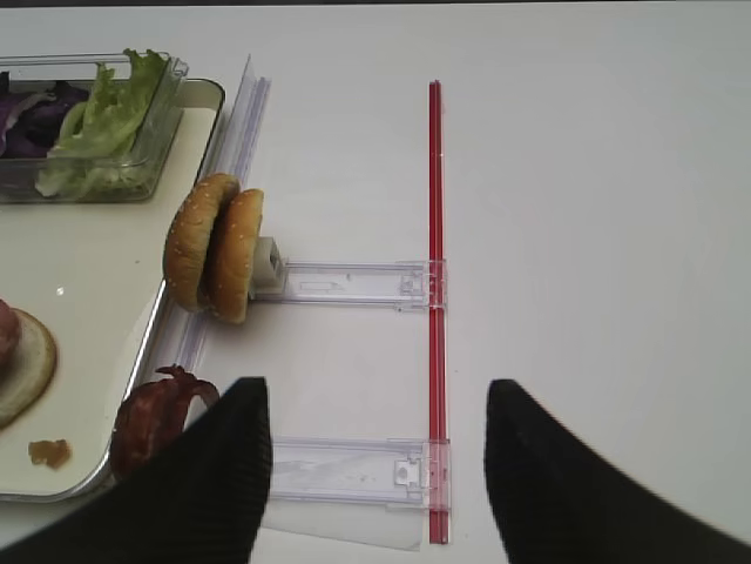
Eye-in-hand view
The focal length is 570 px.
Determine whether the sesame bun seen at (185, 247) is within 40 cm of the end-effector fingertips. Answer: Yes.
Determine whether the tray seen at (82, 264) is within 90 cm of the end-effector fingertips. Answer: Yes.
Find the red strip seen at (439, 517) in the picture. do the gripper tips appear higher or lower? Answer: Higher.
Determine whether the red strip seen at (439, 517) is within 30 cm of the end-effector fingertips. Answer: Yes.
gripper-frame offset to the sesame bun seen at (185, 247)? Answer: Left by 10.9 cm / down by 3.8 cm / forward by 21.2 cm.
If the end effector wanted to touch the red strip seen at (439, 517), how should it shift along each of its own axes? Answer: Right by 3.4 cm / down by 17.0 cm / forward by 14.3 cm.
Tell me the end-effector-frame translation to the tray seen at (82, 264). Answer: Left by 21.7 cm / down by 8.3 cm / forward by 29.9 cm.
